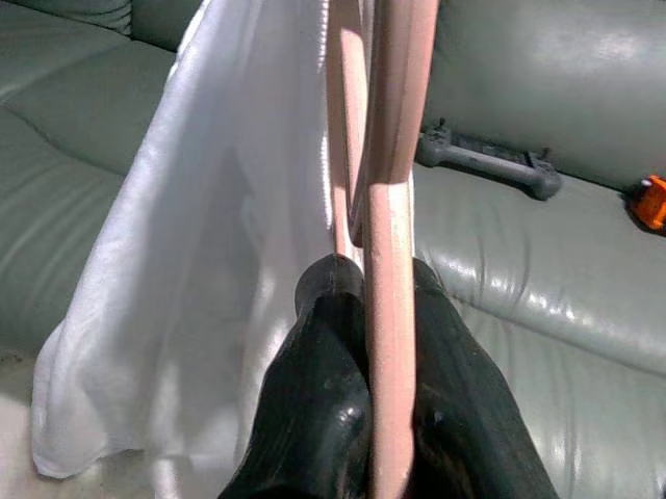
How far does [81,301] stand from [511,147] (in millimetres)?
620

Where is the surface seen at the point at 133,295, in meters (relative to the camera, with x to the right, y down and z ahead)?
(-0.136, 0.035, 0.286)

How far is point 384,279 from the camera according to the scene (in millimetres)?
59

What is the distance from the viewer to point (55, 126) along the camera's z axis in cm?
56.7

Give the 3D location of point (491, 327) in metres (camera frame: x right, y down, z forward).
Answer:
(0.178, 0.095, 0.481)

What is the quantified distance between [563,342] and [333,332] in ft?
1.68

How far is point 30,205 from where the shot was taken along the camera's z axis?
0.47m

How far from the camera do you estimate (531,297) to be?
50.9cm

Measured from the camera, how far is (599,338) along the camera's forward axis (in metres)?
0.49

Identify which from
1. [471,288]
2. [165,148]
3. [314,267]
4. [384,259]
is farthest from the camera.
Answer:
[471,288]

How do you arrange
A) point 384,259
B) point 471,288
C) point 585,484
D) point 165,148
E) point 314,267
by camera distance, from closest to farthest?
point 384,259
point 314,267
point 165,148
point 585,484
point 471,288

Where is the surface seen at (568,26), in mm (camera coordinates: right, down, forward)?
(339, -318, 614)

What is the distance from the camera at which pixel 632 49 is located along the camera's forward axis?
0.61 metres

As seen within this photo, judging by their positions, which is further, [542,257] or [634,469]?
[542,257]

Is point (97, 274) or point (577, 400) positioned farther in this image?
point (577, 400)

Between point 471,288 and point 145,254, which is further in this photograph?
point 471,288

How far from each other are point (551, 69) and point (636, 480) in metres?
0.53

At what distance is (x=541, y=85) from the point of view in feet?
2.06

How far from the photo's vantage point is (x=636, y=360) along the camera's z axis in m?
0.49

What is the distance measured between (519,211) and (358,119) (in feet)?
1.83

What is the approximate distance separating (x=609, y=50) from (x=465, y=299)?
0.43m

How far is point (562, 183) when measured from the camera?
60.5cm

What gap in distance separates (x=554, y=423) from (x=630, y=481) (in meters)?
0.07
